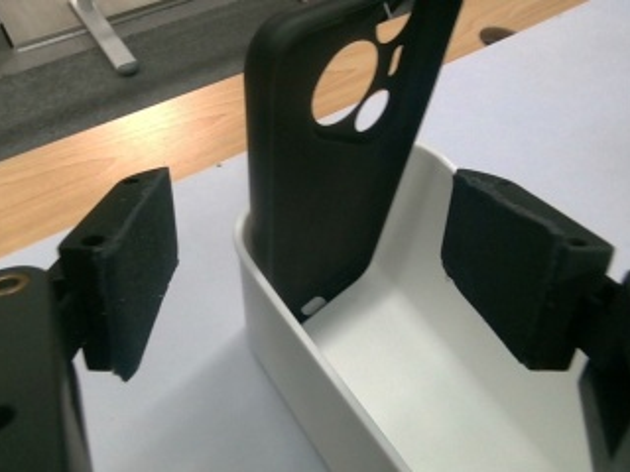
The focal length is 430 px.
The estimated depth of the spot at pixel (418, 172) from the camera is 8 inches.
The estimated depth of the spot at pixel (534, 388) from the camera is 8 inches.
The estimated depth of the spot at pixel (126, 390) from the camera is 8 inches.
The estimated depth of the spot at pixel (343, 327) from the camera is 9 inches.
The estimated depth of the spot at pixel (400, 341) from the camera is 9 inches.
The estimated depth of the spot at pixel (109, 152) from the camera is 12 inches.
